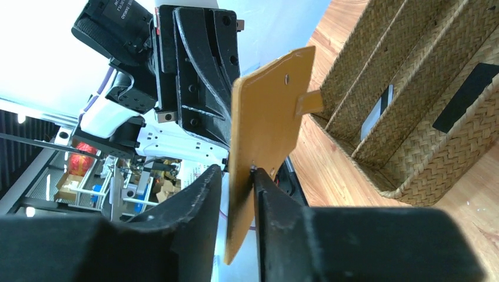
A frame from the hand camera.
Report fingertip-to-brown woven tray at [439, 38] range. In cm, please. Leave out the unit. 28.7
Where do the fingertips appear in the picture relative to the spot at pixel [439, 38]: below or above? below
